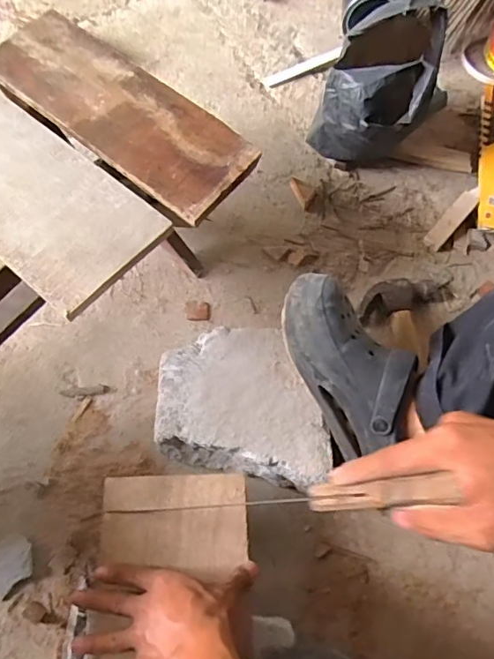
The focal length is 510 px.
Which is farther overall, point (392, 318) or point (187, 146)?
point (392, 318)

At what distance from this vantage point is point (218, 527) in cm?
53.9

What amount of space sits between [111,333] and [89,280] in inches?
8.28

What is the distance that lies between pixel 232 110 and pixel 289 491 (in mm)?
618

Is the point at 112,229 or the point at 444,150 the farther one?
the point at 444,150

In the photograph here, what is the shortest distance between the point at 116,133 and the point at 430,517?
49.4 cm

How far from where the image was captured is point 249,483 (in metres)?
0.630

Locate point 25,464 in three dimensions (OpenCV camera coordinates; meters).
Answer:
(-0.272, 0.165, 0.628)

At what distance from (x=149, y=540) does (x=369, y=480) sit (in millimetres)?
282

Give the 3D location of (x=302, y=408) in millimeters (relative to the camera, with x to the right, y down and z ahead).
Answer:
(64, 92, 602)

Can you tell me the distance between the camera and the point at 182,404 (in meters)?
0.602

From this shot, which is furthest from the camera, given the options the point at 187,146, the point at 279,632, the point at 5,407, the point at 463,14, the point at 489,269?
the point at 463,14

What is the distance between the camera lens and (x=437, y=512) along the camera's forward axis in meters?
0.315

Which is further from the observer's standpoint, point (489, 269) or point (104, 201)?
point (489, 269)

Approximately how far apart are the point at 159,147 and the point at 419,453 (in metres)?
0.427

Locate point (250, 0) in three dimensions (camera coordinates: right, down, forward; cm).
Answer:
(0.6, -62.8, 97.2)

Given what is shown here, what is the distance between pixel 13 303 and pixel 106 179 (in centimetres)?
16.4

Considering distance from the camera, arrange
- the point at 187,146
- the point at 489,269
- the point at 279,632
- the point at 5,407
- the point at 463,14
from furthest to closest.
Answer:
1. the point at 463,14
2. the point at 489,269
3. the point at 5,407
4. the point at 187,146
5. the point at 279,632

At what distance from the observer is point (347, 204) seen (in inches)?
31.55

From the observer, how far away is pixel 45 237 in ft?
1.701

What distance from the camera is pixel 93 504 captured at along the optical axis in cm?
61.7

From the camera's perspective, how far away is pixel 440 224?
774mm

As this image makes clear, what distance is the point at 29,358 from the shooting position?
0.683 meters
